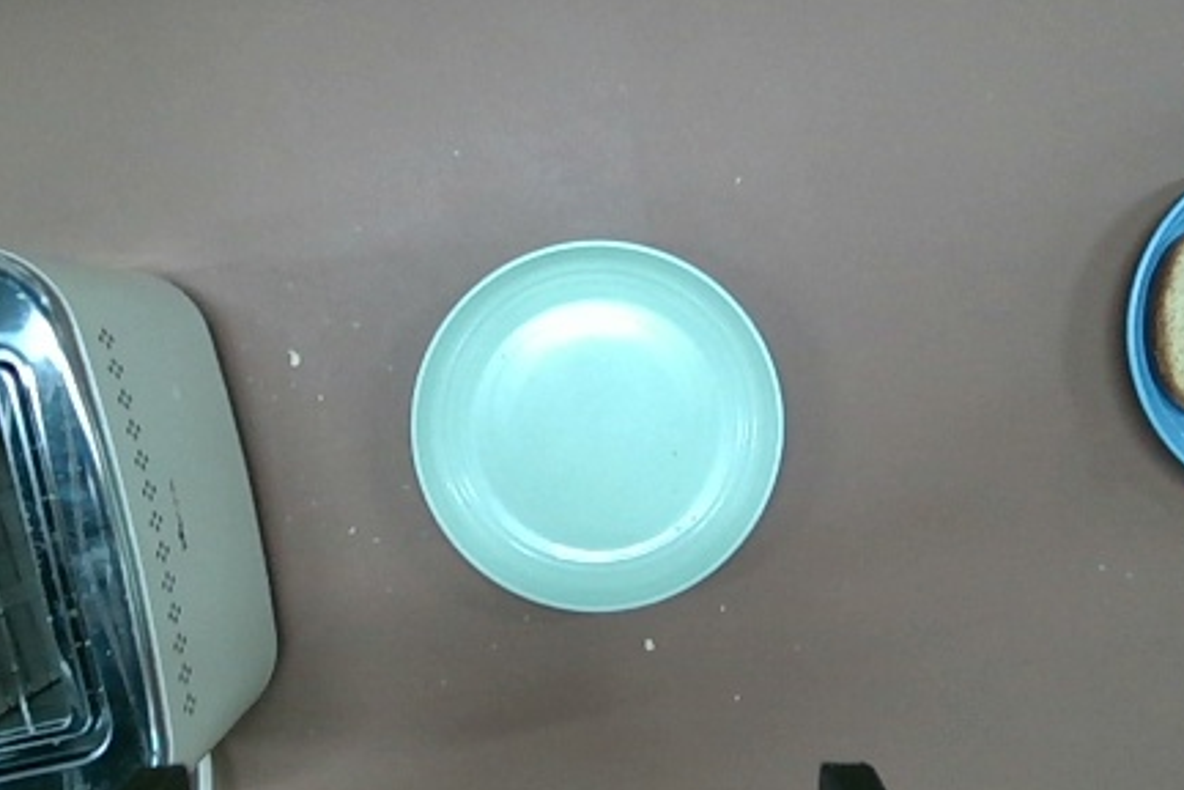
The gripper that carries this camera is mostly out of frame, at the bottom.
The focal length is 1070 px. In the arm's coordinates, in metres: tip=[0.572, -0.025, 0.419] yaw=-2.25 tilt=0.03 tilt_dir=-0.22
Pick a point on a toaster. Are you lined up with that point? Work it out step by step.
Toaster: at (39, 412)
Going straight down, the gripper lands at: (569, 451)
Error right in the picture ≈ -0.200 m
Error up in the picture ≈ 0.042 m
Picture right, in the arm's axes = (cos(yaw), sin(yaw)) = (cos(-2.25), sin(-2.25)) = (-0.628, -0.778)
Picture up, in the arm's axes = (-sin(yaw), cos(yaw)) = (0.778, -0.628)
Move = error right × picture right + error up × picture up = -0.200 × (-0.628, -0.778) + 0.042 × (0.778, -0.628) = (0.158, 0.129) m
Goal = tip + move = (0.572, -0.025) + (0.158, 0.129) = (0.730, 0.104) m
Distance to move = √(0.158² + 0.129²) = 0.204 m
Lined up (within 0.02 m)? 0.204 ≥ 0.02, so no
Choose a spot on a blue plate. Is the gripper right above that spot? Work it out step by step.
Blue plate: at (596, 426)
Going straight down, the gripper lands at: (569, 451)
Error right in the picture ≈ 0.015 m
Error up in the picture ≈ 0.013 m
Picture right, in the arm's axes = (cos(yaw), sin(yaw)) = (cos(-2.25), sin(-2.25)) = (-0.628, -0.778)
Picture up, in the arm's axes = (-sin(yaw), cos(yaw)) = (0.778, -0.628)
Move = error right × picture right + error up × picture up = 0.015 × (-0.628, -0.778) + 0.013 × (0.778, -0.628) = (0.001, -0.020) m
Goal = tip + move = (0.572, -0.025) + (0.001, -0.020) = (0.573, -0.045) m
Distance to move = √(0.001² + (-0.020)²) = 0.02002 m
Lined up (within 0.02 m)? 0.02002 ≥ 0.02, so no
